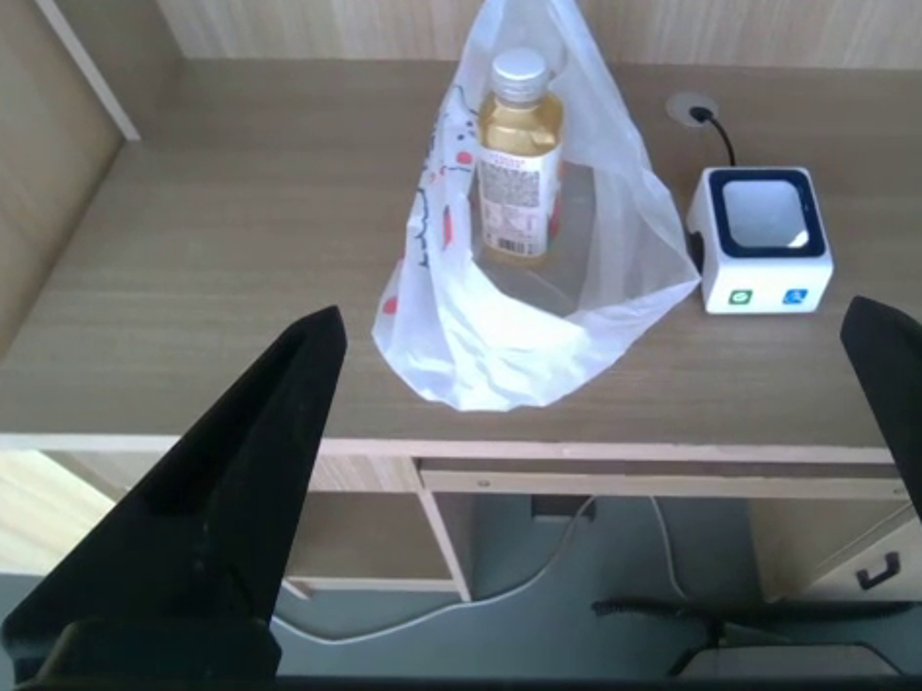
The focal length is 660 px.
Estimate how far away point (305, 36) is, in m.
0.712
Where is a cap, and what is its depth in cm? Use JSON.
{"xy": [520, 67], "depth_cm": 43.5}
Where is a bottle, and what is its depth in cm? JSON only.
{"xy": [520, 114], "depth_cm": 45.3}
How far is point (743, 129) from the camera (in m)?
0.680
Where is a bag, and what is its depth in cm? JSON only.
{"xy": [489, 350], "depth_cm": 42.7}
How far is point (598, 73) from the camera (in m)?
0.559
